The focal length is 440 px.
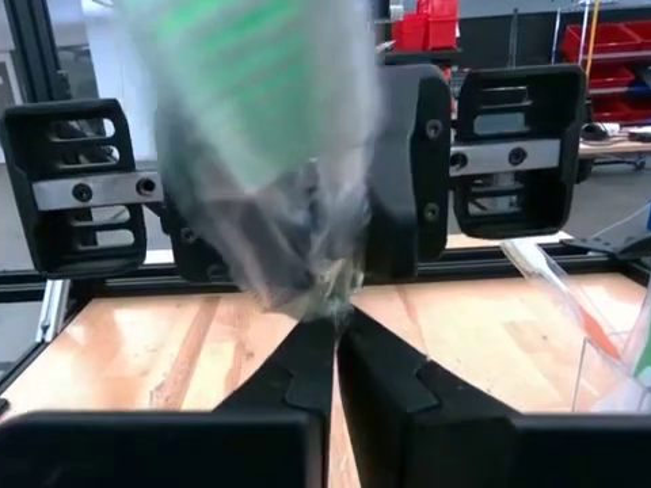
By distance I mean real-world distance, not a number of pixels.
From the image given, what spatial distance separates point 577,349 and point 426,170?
1.334 ft

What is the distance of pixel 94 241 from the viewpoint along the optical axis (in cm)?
15.5

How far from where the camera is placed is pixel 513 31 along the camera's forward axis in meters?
4.253

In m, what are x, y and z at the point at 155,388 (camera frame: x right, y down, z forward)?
(-0.162, 0.137, 0.403)

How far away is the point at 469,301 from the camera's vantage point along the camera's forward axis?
1.811 ft

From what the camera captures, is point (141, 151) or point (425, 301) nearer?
point (141, 151)

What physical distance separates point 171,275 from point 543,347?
468mm

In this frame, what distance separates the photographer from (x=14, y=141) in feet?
0.424

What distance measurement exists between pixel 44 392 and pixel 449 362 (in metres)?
0.393

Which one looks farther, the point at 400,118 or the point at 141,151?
the point at 141,151

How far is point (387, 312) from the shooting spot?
1.754 feet

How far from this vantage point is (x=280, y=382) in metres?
0.065

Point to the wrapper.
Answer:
[328, 292]

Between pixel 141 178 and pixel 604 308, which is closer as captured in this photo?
pixel 141 178

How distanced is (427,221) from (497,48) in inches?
188.99

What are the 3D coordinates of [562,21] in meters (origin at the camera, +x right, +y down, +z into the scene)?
(2.193, -2.078, 4.267)

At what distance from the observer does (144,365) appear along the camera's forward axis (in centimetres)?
43.9

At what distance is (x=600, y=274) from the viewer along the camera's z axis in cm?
61.7
